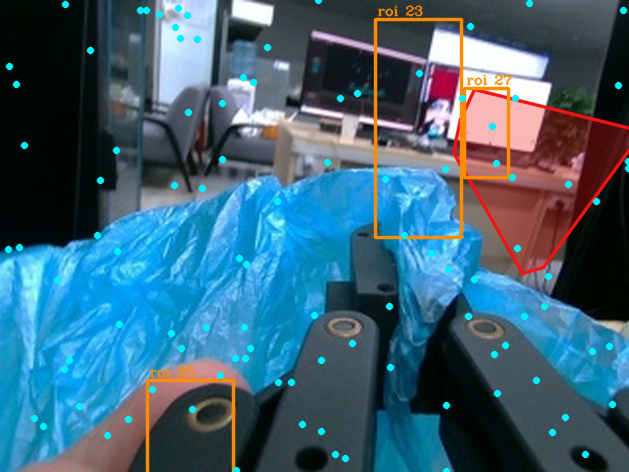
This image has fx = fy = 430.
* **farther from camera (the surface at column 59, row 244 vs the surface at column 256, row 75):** the surface at column 256, row 75
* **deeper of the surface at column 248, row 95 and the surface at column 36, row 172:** the surface at column 248, row 95
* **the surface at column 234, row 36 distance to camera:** 5.0 m
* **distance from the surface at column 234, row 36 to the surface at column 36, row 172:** 4.4 m
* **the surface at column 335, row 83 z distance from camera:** 2.0 m
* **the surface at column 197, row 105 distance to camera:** 3.4 m
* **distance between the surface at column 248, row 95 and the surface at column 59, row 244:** 3.4 m
